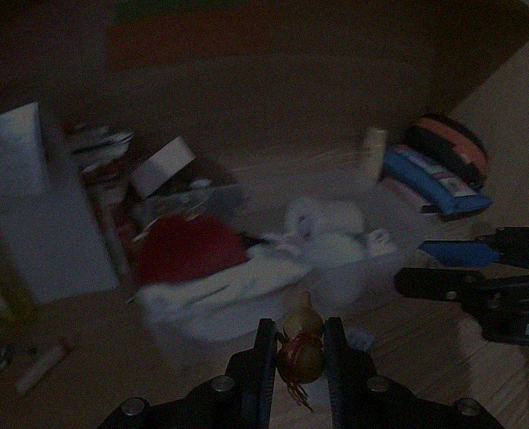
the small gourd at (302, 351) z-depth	98 millimetres
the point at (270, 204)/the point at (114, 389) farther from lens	the point at (270, 204)
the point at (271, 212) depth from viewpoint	351 millimetres
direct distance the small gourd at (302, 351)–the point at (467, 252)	142 millimetres
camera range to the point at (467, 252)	165 millimetres
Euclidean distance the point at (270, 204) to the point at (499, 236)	242 millimetres
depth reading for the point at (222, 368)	218 millimetres
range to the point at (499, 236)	159 millimetres
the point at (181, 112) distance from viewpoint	368 millimetres
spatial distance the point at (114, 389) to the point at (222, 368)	99 millimetres
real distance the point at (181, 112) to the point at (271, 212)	181 millimetres
